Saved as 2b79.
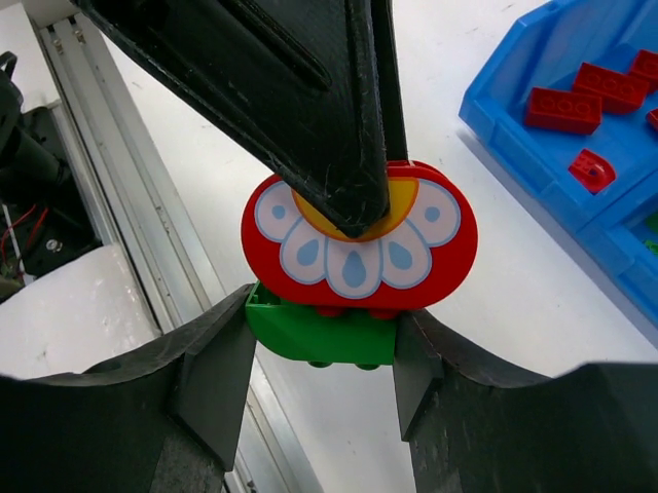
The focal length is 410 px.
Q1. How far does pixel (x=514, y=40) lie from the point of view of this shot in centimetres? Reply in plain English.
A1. From the viewpoint of this photo, pixel (x=514, y=40) is 31.6 cm away.

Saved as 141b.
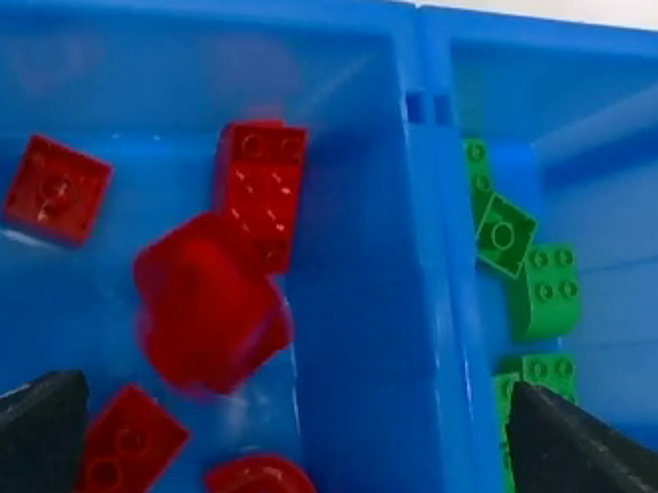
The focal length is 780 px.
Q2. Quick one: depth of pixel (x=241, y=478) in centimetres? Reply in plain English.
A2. From the viewpoint of this photo, pixel (x=241, y=478) is 31.1 cm away.

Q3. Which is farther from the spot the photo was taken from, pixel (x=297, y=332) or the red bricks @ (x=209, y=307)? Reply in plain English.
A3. In terms of distance to the camera, between pixel (x=297, y=332) and the red bricks @ (x=209, y=307) the larger belongs to pixel (x=297, y=332).

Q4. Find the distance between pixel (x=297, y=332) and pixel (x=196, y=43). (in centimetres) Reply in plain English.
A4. The distance from pixel (x=297, y=332) to pixel (x=196, y=43) is 13.5 cm.

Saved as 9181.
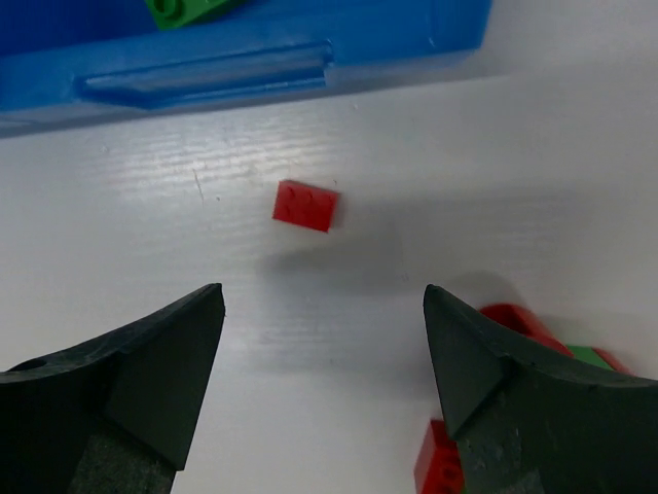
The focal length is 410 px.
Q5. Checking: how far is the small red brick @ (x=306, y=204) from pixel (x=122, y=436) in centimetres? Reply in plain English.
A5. Straight-line distance, the small red brick @ (x=306, y=204) to pixel (x=122, y=436): 10.4 cm.

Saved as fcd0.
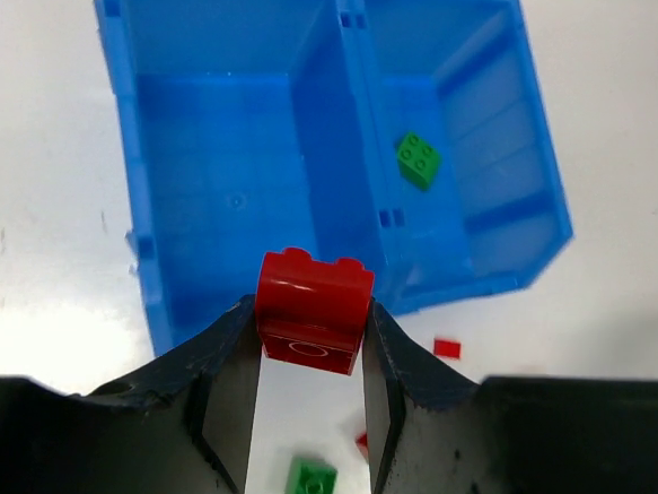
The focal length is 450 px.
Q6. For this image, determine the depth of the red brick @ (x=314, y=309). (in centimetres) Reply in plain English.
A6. The depth at the red brick @ (x=314, y=309) is 12.7 cm.

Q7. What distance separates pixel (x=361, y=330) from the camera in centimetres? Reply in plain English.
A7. The distance from the camera to pixel (x=361, y=330) is 12.9 cm.

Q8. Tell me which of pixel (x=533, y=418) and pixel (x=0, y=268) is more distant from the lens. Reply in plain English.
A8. Between pixel (x=533, y=418) and pixel (x=0, y=268), the greater distance from the camera belongs to pixel (x=0, y=268).

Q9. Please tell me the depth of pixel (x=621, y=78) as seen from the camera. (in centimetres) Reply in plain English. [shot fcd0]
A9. From where the picture was taken, pixel (x=621, y=78) is about 55.9 cm away.

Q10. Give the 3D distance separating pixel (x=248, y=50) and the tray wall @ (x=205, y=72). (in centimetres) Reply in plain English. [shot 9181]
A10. From pixel (x=248, y=50) to the tray wall @ (x=205, y=72) it is 1.7 cm.

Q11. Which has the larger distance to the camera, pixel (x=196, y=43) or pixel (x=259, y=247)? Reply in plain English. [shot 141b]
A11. Looking at pixel (x=196, y=43) and pixel (x=259, y=247), the one further back is pixel (x=259, y=247).

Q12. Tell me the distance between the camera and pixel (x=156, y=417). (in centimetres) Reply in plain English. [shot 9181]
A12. Pixel (x=156, y=417) appears at a camera distance of 9.7 cm.

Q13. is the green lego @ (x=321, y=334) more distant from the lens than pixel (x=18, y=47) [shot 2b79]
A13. Nope

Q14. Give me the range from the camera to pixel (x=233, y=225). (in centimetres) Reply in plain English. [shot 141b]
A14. From where the picture was taken, pixel (x=233, y=225) is about 31.6 cm away.

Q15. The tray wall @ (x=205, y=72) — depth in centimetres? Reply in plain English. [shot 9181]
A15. The camera sees the tray wall @ (x=205, y=72) at a depth of 11.6 cm.

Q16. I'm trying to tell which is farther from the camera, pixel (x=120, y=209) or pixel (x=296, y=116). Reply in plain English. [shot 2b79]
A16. Between pixel (x=120, y=209) and pixel (x=296, y=116), the one lying at greater depth is pixel (x=120, y=209).

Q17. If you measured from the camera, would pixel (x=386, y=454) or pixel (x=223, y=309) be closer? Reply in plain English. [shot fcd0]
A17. Between pixel (x=386, y=454) and pixel (x=223, y=309), the one that comes first in depth is pixel (x=386, y=454).

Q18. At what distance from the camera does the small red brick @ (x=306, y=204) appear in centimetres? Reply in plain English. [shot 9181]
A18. The distance between the lens and the small red brick @ (x=306, y=204) is 16.5 cm.

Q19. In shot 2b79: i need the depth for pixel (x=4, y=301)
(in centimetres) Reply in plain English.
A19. From where the picture was taken, pixel (x=4, y=301) is about 37.0 cm away.

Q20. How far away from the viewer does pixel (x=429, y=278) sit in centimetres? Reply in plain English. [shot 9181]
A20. The z-distance from the camera to pixel (x=429, y=278) is 17.3 cm.

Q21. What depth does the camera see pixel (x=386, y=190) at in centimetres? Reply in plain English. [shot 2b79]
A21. Judging by eye, pixel (x=386, y=190) is 9.6 cm from the camera.

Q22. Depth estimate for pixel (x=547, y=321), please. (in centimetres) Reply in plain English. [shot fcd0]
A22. The distance from the camera to pixel (x=547, y=321) is 45.3 cm.

